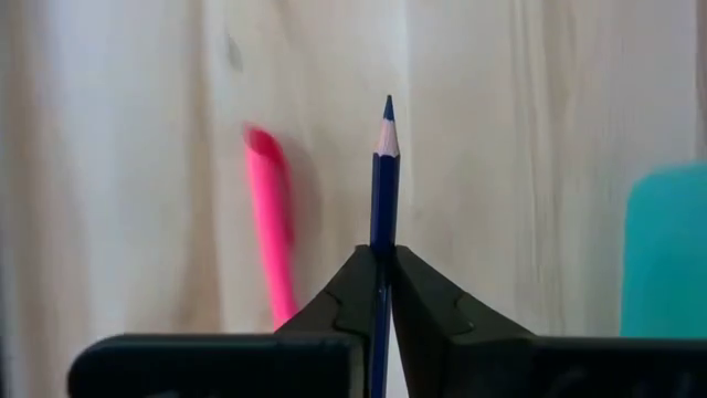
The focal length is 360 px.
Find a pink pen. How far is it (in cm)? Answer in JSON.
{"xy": [268, 170], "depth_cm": 15.2}
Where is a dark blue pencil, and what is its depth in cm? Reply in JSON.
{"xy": [387, 155], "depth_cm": 9.4}
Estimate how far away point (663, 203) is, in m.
0.166
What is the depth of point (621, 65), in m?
0.162
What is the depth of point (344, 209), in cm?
15.9
